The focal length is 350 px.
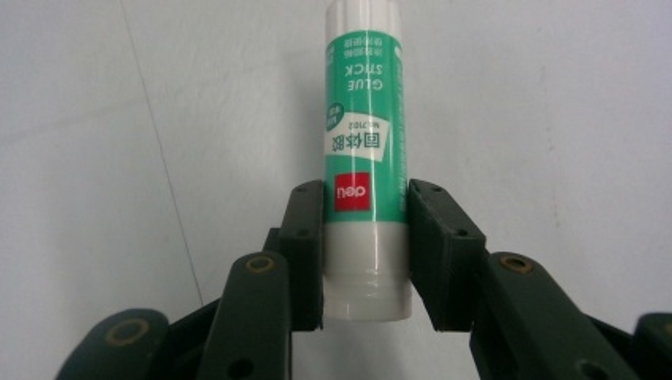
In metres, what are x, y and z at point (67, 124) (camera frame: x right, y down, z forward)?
(-0.115, -0.028, 0.147)

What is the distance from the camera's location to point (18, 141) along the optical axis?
14.4cm

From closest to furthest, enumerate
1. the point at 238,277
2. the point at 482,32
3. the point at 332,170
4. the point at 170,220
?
the point at 238,277, the point at 332,170, the point at 170,220, the point at 482,32

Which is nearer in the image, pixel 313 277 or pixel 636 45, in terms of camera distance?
pixel 313 277

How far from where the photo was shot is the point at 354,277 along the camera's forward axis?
82mm

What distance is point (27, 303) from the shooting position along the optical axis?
5.17 inches

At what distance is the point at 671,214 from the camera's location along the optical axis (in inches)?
6.10

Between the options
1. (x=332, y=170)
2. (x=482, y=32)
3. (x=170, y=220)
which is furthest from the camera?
(x=482, y=32)

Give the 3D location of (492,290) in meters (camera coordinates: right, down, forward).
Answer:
(0.029, 0.019, 0.064)

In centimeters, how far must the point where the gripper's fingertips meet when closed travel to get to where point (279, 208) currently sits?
4.6

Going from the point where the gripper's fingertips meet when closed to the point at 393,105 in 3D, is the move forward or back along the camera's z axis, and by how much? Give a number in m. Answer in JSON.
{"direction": "back", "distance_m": 0.022}

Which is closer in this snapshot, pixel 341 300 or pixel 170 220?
pixel 341 300

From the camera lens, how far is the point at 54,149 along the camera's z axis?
144 mm

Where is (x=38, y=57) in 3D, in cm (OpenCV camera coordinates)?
(-13.2, -5.9, 15.3)

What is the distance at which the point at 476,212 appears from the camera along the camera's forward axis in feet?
0.492

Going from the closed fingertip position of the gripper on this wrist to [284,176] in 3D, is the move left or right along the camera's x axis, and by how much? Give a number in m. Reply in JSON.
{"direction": "left", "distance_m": 0.031}

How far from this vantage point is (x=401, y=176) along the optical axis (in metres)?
0.089

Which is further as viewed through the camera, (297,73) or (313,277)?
(297,73)

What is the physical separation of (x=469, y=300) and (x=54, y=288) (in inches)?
5.95

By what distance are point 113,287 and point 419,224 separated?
0.123 metres

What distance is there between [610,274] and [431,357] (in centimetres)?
8.7

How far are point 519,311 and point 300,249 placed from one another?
4.1 centimetres

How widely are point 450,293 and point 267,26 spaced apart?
0.147 meters

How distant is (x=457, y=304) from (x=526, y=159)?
11.1 cm

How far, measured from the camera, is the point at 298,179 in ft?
0.485

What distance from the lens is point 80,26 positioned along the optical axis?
157mm

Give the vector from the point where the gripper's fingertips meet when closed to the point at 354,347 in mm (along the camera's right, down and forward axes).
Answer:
(-1, 57, 25)
